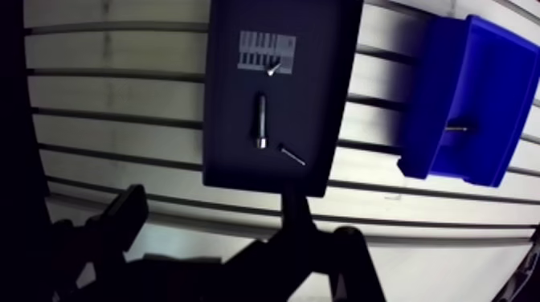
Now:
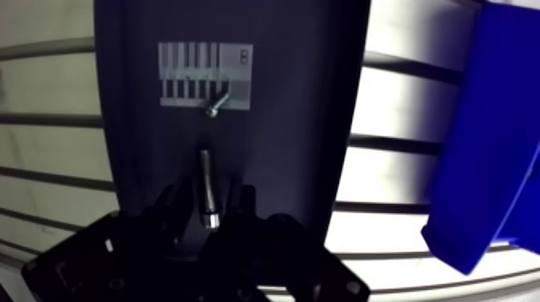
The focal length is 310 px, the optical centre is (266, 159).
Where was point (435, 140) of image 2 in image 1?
[402, 100]
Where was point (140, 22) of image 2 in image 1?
[230, 17]
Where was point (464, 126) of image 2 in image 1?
[419, 91]
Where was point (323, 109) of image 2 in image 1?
[333, 76]
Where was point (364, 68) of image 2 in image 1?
[357, 54]
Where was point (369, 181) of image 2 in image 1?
[360, 126]
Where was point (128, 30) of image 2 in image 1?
[221, 21]
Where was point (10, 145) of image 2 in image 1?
[104, 94]
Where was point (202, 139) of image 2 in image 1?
[260, 90]
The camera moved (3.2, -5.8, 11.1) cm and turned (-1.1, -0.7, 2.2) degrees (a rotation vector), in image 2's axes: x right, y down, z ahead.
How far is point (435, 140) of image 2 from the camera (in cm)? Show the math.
Match in image 1: (402, 100)
Lens distortion: too large to triangulate
Depth ≈ 17.9 cm
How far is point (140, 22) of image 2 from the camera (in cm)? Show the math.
Match in image 1: (230, 17)
Lens distortion: too large to triangulate
Depth ≈ 14.1 cm
